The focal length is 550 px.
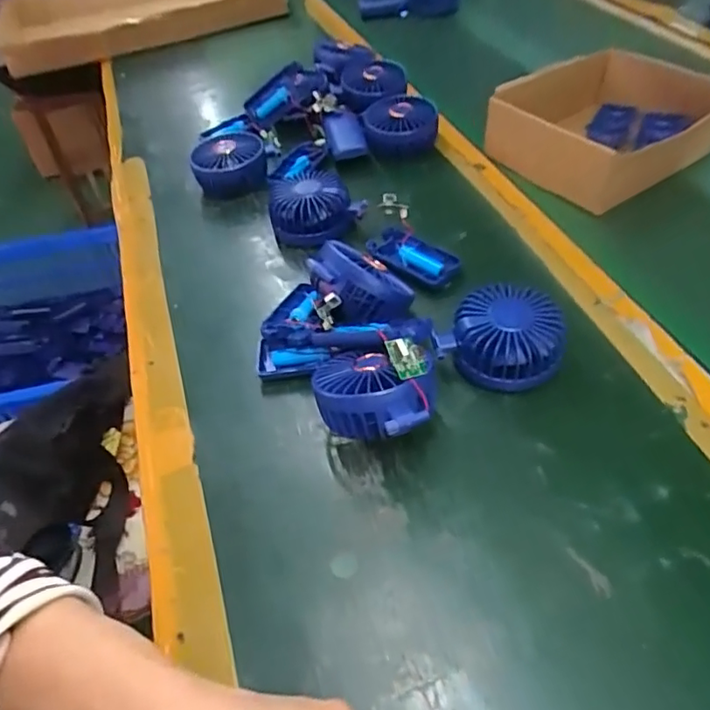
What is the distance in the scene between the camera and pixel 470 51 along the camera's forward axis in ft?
3.660

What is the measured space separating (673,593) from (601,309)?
23.5 centimetres

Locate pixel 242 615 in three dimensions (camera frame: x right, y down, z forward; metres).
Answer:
(-0.069, 0.160, 0.340)

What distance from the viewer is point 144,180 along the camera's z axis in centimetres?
70.1

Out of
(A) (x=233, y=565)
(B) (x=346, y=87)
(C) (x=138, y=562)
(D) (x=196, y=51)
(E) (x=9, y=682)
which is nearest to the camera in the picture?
(E) (x=9, y=682)

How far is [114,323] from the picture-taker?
1.254 meters

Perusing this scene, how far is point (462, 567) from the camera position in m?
0.348

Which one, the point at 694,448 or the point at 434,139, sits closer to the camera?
the point at 694,448

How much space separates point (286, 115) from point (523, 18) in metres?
0.943

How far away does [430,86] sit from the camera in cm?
117.3

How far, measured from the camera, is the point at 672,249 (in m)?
0.551

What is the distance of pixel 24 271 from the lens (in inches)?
50.66

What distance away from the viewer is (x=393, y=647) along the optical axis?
12.67 inches

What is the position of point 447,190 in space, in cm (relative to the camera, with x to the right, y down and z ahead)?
(10.4, -18.5, 62.0)

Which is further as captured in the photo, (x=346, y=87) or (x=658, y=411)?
(x=346, y=87)

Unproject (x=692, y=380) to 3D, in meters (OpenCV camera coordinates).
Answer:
(0.257, 0.020, 0.421)

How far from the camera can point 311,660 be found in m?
0.321

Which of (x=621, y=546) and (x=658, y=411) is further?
(x=658, y=411)

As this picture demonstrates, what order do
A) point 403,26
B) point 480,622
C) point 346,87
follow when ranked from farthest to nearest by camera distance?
point 403,26
point 346,87
point 480,622

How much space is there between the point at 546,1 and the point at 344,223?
1124 mm

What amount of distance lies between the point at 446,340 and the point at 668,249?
0.280m

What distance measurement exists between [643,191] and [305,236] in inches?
14.77

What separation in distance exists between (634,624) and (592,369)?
189 mm
